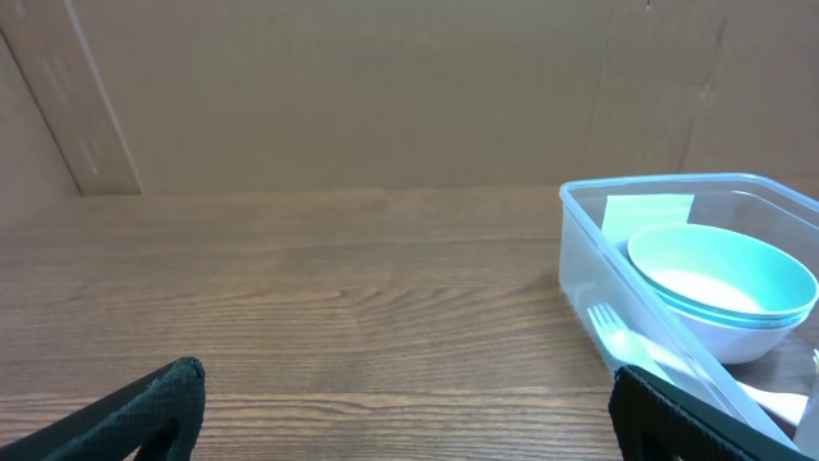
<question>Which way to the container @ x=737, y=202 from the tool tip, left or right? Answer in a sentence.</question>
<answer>From the hand's current position, the container @ x=737, y=202 is to the right.</answer>
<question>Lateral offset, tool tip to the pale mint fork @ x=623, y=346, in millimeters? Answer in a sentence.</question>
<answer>Measured left/right from the fingertips, the pale mint fork @ x=623, y=346 sits 149 mm to the right.</answer>
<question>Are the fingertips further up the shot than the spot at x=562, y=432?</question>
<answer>Yes.</answer>
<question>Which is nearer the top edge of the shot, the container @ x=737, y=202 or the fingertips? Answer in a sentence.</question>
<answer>The container @ x=737, y=202 is nearer the top of the shot than the fingertips.</answer>
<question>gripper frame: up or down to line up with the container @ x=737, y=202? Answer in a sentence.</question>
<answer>In gripper coordinates, the vertical direction toward the container @ x=737, y=202 is down.</answer>
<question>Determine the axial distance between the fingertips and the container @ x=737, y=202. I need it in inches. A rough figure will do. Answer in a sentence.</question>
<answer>Along where the gripper points, the separation between its tips and the container @ x=737, y=202 is 11 in.</answer>
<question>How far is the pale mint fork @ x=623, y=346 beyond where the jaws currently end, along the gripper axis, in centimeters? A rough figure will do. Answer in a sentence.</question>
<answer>Looking down the gripper's axis, the fingertips are behind the pale mint fork @ x=623, y=346 by 15 cm.</answer>
